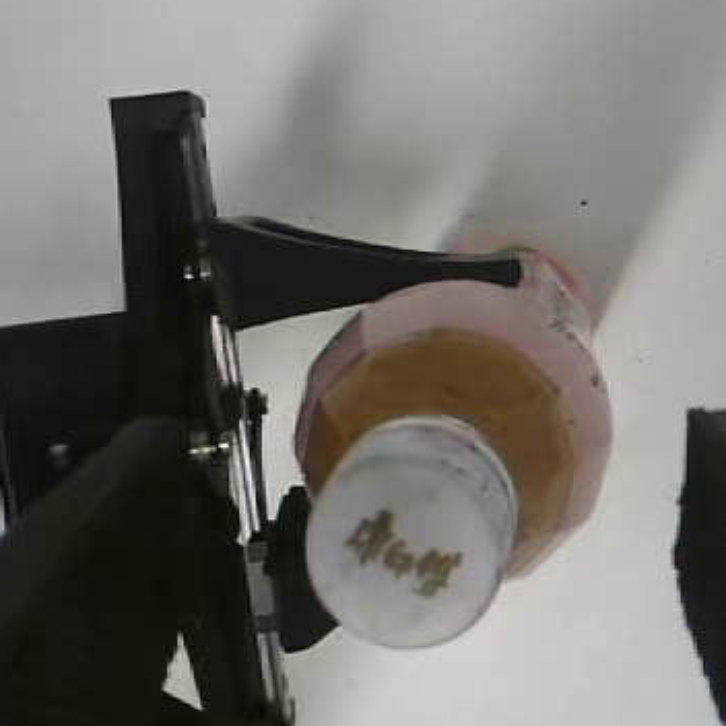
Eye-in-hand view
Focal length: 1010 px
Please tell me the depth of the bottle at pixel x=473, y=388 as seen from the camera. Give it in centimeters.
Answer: Approximately 16.9 cm.
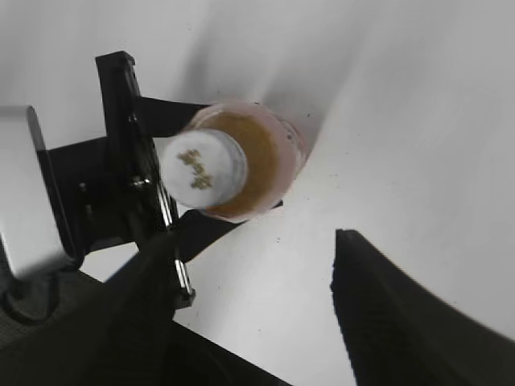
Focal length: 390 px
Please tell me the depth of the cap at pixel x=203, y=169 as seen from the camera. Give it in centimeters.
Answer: Approximately 13.4 cm.
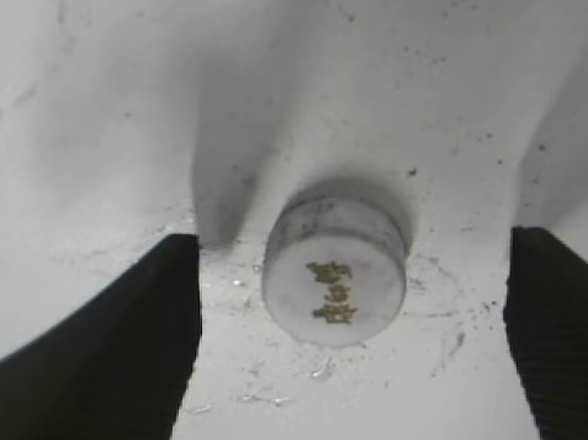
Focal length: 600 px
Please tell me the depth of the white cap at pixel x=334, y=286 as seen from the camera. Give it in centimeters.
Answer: Approximately 11.6 cm.
